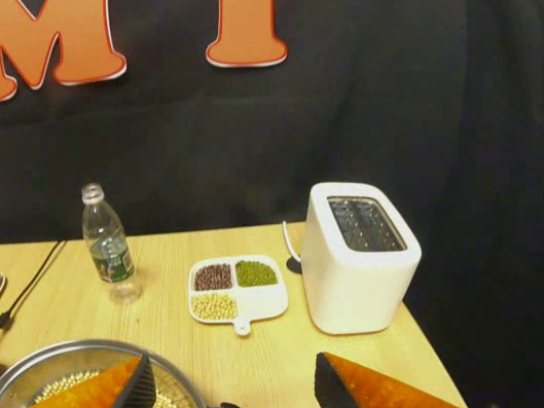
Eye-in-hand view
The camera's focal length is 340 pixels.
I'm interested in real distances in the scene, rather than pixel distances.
### How far does point <409, 121> sit from point <240, 211>?
approximately 47.3 centimetres

### How far does point <125, 354> sit from point <295, 192>?
approximately 56.5 centimetres

### How far does point <282, 28> sit from point <492, 136>?
approximately 53.5 centimetres

### What depth would a depth sensor at the camera report for point <492, 136>?
approximately 66.7 centimetres

### depth from camera for point <409, 121>
approximately 73.8 centimetres

